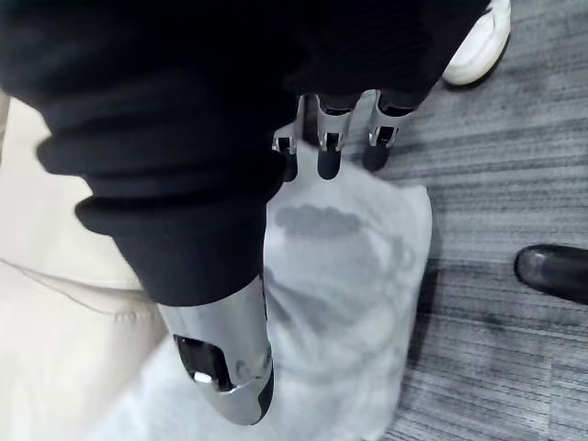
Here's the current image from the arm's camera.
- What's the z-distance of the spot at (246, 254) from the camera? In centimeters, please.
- 5.9cm
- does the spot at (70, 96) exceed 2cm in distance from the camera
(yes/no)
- Yes
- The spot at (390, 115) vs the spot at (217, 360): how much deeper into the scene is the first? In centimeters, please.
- 6.9cm
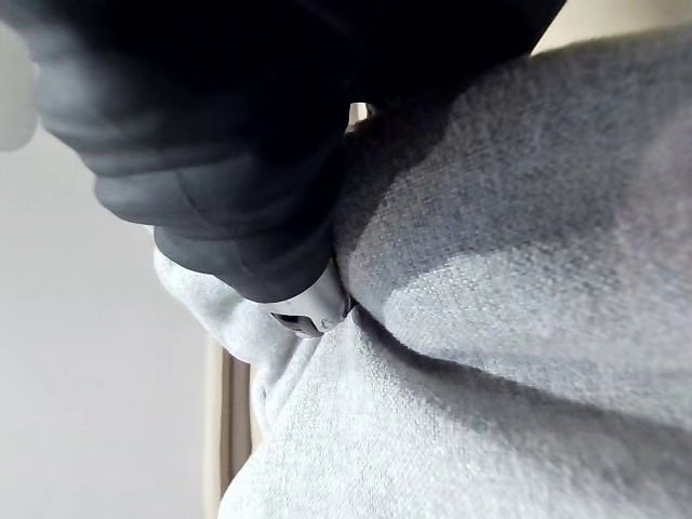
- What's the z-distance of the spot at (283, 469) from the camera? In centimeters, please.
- 10.0cm
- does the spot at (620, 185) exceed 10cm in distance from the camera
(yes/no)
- No
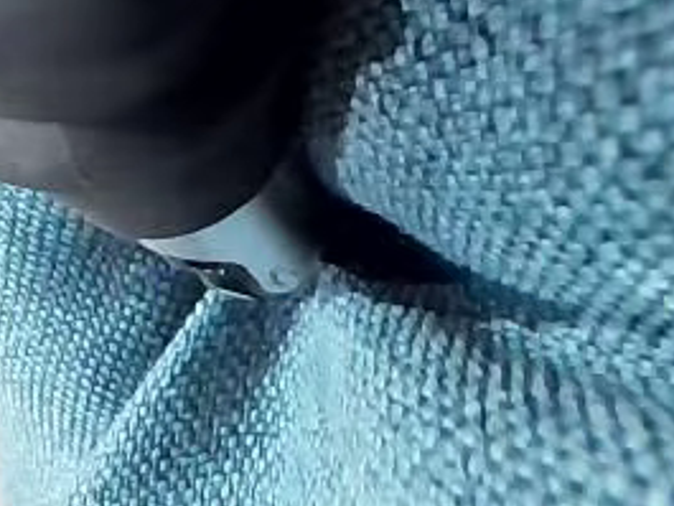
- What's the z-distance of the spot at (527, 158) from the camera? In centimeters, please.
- 6.8cm
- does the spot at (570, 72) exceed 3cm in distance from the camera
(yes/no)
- Yes
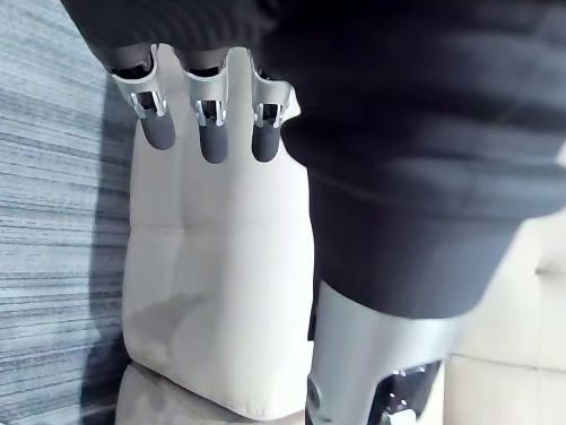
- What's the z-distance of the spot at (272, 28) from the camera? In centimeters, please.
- 6.2cm
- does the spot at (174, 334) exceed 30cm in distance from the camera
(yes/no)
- Yes
